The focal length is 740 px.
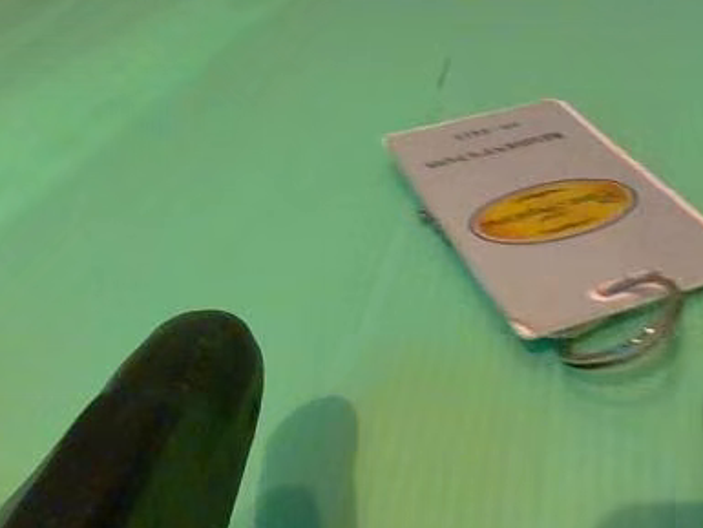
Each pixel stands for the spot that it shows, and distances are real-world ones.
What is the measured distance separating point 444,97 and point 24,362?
0.127m

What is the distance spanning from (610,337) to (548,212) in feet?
0.120

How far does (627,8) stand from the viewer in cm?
23.9

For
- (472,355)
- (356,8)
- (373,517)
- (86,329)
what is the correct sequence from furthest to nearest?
(356,8)
(86,329)
(472,355)
(373,517)

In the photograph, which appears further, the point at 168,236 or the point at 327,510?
the point at 168,236

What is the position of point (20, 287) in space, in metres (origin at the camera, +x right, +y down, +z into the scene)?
(-0.077, 0.006, 0.185)

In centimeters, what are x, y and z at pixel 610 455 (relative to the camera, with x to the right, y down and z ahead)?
(4.1, 3.0, 11.1)

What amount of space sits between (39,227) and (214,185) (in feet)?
0.153

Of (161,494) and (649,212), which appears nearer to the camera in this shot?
(161,494)

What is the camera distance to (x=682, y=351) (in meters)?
0.124

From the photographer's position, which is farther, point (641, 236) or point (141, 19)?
point (141, 19)

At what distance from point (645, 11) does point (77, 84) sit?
7.78 inches

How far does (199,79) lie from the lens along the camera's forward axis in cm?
26.1

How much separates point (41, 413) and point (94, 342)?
0.019 meters

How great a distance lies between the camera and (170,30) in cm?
30.9

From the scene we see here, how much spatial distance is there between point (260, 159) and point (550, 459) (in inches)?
4.88

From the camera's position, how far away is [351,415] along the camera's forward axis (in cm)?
12.9

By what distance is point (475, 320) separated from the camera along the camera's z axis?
0.142 metres

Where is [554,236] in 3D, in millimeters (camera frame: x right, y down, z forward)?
(42, -5, 150)

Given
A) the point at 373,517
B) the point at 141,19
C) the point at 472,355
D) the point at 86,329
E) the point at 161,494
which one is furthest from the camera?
the point at 141,19

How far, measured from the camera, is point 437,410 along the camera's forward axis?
12.6 cm

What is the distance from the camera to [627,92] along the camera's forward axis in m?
0.197

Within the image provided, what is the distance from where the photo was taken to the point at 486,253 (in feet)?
0.488
